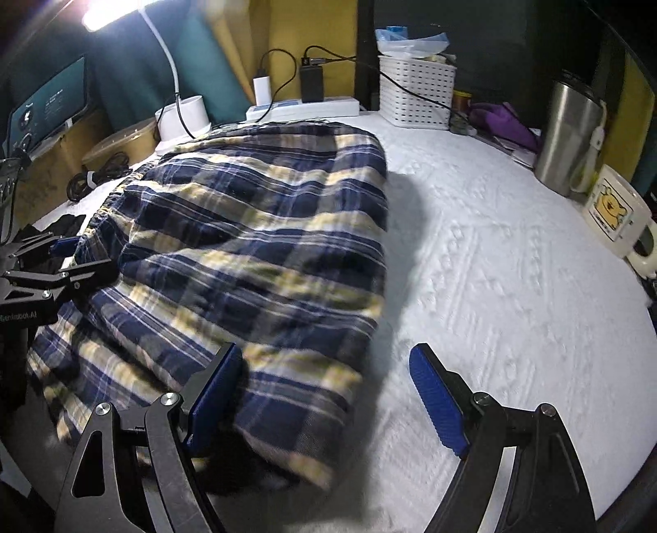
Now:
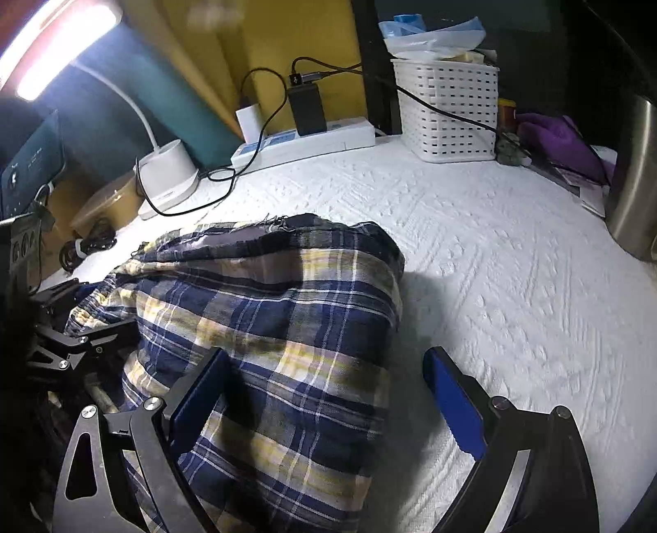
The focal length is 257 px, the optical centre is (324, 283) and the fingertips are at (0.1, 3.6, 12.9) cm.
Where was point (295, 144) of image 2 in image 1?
[298, 107]
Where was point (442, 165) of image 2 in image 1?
[408, 129]
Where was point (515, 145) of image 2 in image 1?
[465, 120]
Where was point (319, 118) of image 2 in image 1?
[320, 91]
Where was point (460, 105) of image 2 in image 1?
[424, 89]
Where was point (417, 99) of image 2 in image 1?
[394, 82]
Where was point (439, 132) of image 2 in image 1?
[407, 106]
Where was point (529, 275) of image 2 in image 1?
[467, 182]
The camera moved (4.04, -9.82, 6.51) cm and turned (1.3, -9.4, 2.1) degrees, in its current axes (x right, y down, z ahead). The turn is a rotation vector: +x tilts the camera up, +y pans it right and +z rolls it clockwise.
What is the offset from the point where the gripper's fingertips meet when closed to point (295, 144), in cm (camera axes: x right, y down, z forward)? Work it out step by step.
Same point in image 1: (298, 107)
Lens distortion: too large to triangulate
Estimated depth ≈ 27.4 cm
Right of the camera ≈ -3.5 cm
Down from the camera ≈ -16.7 cm
Offset = (right, down, depth) - fingertips = (-3.5, -16.7, 27.4) - (0.1, 3.6, 12.9) = (-3.6, -20.3, 14.5) cm
Is that point where the fingertips would close? no
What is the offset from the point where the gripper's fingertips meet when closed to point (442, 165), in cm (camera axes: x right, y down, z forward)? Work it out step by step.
Same point in image 1: (408, 129)
Lens distortion: too large to triangulate
Estimated depth ≈ 22.1 cm
Right of the camera ≈ 12.1 cm
Down from the camera ≈ -12.1 cm
Offset = (right, down, depth) - fingertips = (12.1, -12.1, 22.1) - (0.1, 3.6, 12.9) = (12.0, -15.7, 9.2) cm
Is that point where the fingertips would close? no
